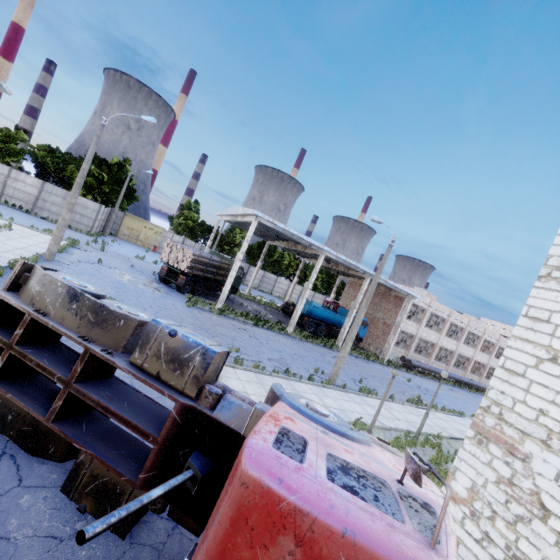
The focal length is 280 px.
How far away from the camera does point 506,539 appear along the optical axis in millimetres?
5426

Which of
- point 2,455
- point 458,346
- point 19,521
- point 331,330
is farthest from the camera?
point 458,346

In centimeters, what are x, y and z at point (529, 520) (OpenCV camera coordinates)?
(469, 451, 525)

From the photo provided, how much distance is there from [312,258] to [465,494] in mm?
30996

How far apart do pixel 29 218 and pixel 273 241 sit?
24736 mm

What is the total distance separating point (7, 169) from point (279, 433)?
39.6 metres

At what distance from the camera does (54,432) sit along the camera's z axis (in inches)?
194

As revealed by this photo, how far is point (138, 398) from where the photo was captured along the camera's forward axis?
530 cm

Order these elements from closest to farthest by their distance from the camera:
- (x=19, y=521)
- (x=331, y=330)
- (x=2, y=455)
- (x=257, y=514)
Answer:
(x=257, y=514) < (x=19, y=521) < (x=2, y=455) < (x=331, y=330)

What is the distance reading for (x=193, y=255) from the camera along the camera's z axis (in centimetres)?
2167

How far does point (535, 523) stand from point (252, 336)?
1506 cm

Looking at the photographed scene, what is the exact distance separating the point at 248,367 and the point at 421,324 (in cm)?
2820

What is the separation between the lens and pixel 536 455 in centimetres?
547

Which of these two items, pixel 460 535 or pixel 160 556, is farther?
pixel 460 535

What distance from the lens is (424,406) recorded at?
19.4 metres

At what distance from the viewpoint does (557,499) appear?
506 centimetres

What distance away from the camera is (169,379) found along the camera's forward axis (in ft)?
15.5

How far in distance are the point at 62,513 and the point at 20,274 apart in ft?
14.6

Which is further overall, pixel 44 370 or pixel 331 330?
pixel 331 330

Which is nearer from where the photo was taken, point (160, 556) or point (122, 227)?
point (160, 556)

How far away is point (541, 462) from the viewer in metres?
5.39

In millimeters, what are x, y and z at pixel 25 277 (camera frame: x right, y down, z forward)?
(-5284, -45, 5820)

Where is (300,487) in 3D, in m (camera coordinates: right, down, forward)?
(0.16, 1.62, 2.19)
